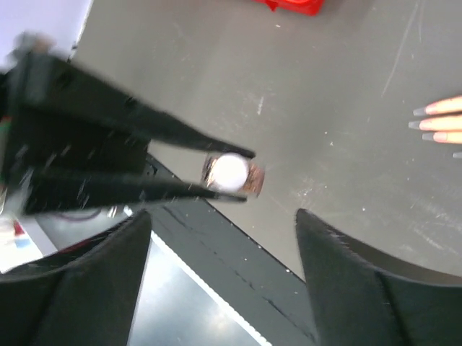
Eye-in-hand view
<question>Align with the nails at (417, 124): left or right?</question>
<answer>right</answer>
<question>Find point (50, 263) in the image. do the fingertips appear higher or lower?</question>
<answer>higher</answer>
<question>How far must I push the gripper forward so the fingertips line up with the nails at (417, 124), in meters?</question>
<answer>0.179 meters</answer>
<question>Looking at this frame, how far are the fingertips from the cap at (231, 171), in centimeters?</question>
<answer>2.2 centimeters</answer>
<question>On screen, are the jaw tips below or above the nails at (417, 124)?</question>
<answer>below</answer>
